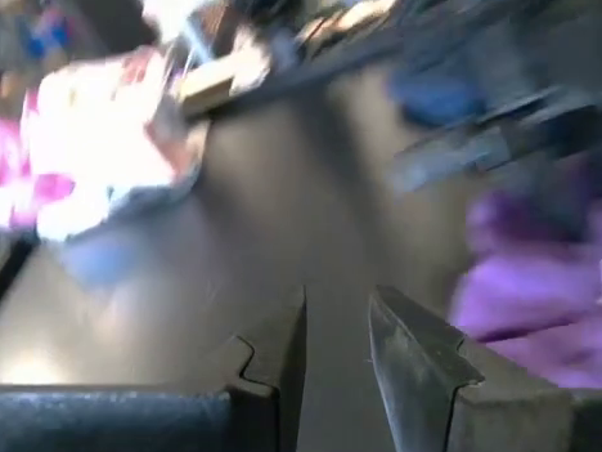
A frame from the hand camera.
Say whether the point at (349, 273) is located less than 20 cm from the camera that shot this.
No.

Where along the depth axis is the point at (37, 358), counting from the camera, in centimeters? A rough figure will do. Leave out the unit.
37

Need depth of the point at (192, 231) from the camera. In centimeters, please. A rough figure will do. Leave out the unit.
41

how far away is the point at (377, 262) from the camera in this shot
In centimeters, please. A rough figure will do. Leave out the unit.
30

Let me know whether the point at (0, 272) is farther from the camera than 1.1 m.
No.

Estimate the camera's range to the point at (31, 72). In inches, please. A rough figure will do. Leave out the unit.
174

